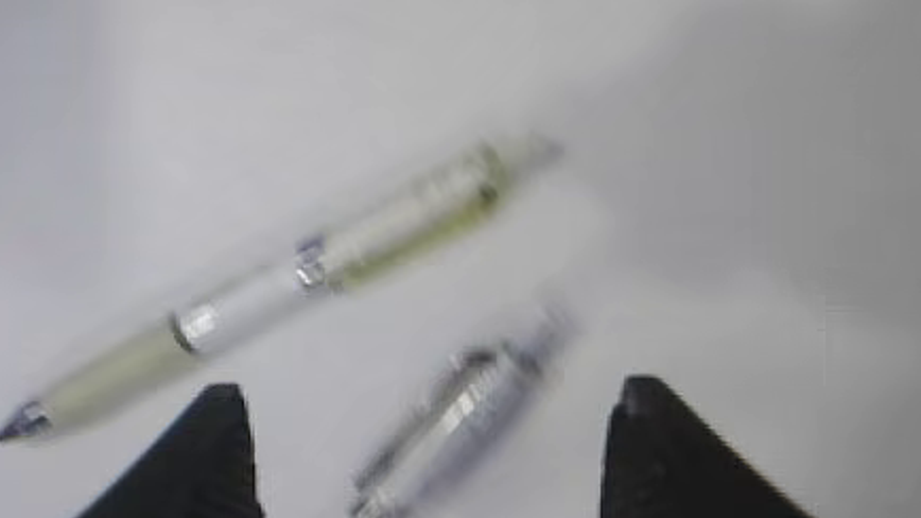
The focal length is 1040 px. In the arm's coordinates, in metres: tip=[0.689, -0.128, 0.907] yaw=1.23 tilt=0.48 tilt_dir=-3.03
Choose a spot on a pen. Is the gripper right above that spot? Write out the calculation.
Pen: at (459, 194)
Spot straight below the gripper: (528, 303)
Gap right in the image ≈ -0.015 m
Gap up in the image ≈ 0.025 m
Image right, in the arm's axes = (cos(yaw), sin(yaw)) = (cos(1.23), sin(1.23)) = (0.334, 0.942)
Image up, in the arm's axes = (-sin(yaw), cos(yaw)) = (-0.942, 0.334)
Move = gap right × image right + gap up × image up = -0.015 × (0.334, 0.942) + 0.025 × (-0.942, 0.334) = (-0.029, -0.006) m
Target = tip + move = (0.689, -0.128) + (-0.029, -0.006) = (0.660, -0.134) m
Distance to move = √((-0.029)² + (-0.006)²) = 0.030 m
Lined up (within 0.02 m)? 0.030 ≥ 0.02, so no
